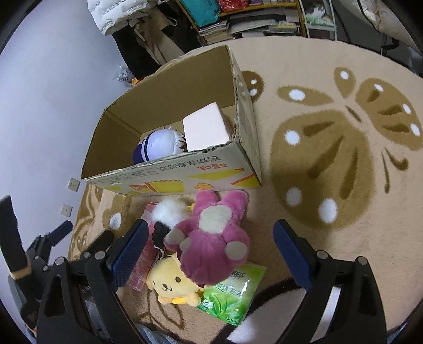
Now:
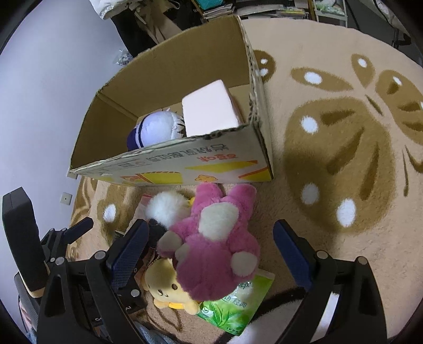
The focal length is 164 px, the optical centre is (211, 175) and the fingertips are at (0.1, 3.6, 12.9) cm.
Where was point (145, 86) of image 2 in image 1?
[149, 107]
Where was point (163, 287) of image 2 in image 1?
[167, 281]
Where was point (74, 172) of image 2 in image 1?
[85, 181]
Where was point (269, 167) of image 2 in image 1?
[254, 174]
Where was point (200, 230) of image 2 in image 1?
[200, 226]
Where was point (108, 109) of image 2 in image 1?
[115, 125]
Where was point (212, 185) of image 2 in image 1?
[209, 192]
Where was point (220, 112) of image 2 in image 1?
[215, 130]
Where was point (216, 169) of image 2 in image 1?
[212, 177]
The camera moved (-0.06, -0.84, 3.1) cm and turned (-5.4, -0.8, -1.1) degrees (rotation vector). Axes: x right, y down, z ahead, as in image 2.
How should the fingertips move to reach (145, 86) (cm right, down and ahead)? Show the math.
Match in image 1: (149, 107)
Lens distortion: too large to triangulate
Estimated depth ≈ 20.5 cm
Right of the camera ≈ -9.9 cm
Down from the camera ≈ -13.3 cm
From the fingertips = (right, down, depth) - fingertips = (-9.9, -13.3, 20.5) - (0.1, 3.6, 12.9) = (-10.0, -16.9, 7.6) cm
Would the fingertips close on that exact spot? no
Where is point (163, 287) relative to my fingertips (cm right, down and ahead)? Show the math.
Match in image 1: (167, 281)
Lens distortion: too large to triangulate
Estimated depth ≈ 12.8 cm
Right of the camera ≈ -4.7 cm
Down from the camera ≈ 11.0 cm
From the fingertips = (right, down, depth) - fingertips = (-4.7, 11.0, 12.8) - (0.1, 3.6, 12.9) = (-4.8, 7.4, -0.1) cm
Would the fingertips close on that exact spot? no
